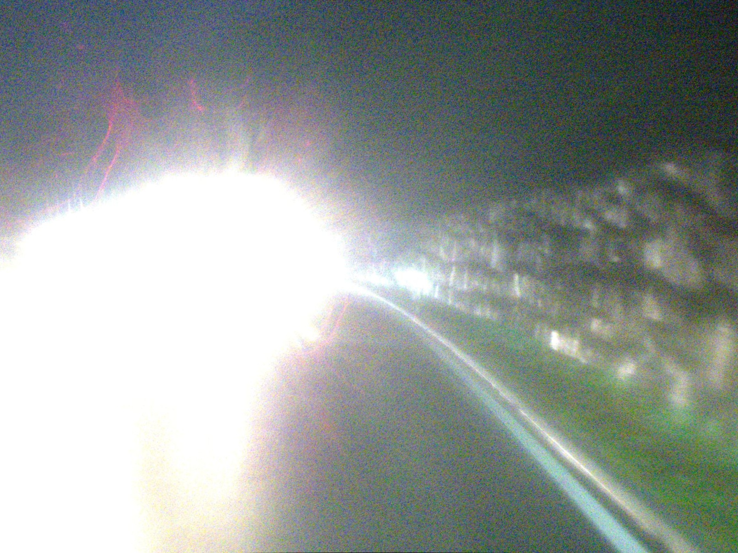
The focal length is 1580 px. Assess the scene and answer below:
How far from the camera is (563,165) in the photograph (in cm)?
4799

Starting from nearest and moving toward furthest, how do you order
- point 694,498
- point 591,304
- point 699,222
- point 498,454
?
point 694,498 → point 498,454 → point 699,222 → point 591,304

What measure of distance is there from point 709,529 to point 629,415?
194 inches

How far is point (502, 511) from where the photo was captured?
9.35m

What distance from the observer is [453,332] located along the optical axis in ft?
90.2

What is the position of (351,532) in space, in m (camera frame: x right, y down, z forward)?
(-0.09, 1.38, 8.56)

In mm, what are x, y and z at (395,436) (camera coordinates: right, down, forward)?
(223, 1312, 13041)

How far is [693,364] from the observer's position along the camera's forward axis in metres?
12.7

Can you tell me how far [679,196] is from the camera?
1452 centimetres

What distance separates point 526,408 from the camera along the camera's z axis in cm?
1493

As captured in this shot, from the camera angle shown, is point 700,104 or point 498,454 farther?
point 700,104

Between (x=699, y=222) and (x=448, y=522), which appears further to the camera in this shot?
(x=699, y=222)

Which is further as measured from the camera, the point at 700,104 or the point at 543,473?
the point at 700,104

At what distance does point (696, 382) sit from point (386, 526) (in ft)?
13.0

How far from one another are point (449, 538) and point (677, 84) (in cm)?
2795

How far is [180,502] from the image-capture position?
945 cm

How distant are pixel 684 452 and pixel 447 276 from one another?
3144 centimetres

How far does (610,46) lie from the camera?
145ft

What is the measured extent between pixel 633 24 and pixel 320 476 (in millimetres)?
28633

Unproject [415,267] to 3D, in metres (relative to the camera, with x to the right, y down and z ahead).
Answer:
(1.24, -0.23, 41.88)

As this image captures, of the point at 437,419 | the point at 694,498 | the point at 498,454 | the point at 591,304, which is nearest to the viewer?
the point at 694,498

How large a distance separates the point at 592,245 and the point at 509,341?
185 inches

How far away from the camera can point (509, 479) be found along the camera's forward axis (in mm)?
10433
